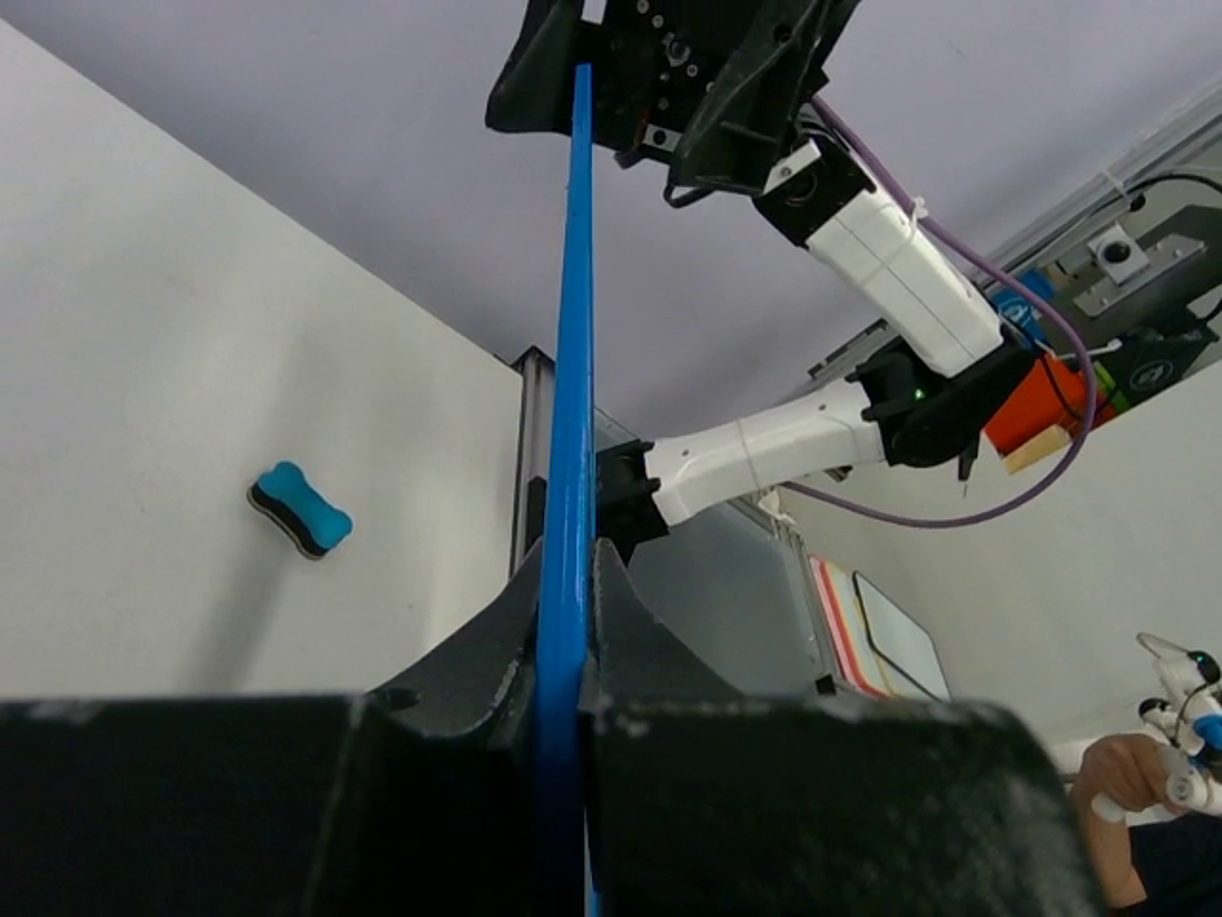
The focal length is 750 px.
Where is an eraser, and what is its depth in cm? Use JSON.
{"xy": [281, 495], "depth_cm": 53.3}
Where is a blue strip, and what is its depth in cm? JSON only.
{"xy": [569, 486], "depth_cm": 11.5}
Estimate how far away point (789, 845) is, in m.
0.030
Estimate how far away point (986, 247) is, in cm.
84.6
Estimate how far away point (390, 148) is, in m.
0.762
